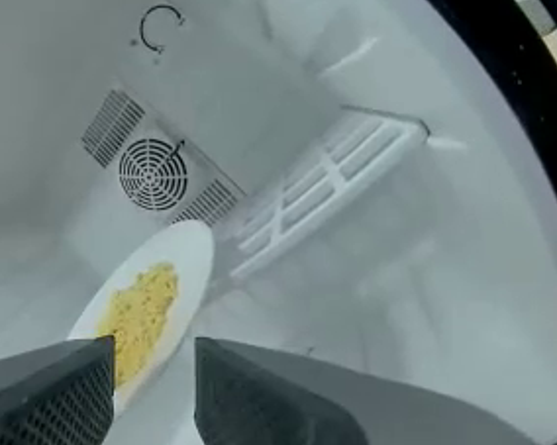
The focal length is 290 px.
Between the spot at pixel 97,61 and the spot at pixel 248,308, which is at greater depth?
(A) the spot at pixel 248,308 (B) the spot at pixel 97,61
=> (A) the spot at pixel 248,308
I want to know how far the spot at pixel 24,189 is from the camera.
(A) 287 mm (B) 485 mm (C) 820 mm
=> (A) 287 mm
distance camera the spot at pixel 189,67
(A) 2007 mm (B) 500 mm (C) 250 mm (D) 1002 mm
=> (C) 250 mm
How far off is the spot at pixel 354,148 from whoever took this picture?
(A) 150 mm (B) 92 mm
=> (A) 150 mm
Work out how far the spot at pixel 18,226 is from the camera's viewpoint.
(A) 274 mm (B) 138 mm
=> (A) 274 mm
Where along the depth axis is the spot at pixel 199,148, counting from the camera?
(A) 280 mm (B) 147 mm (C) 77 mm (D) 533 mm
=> (A) 280 mm
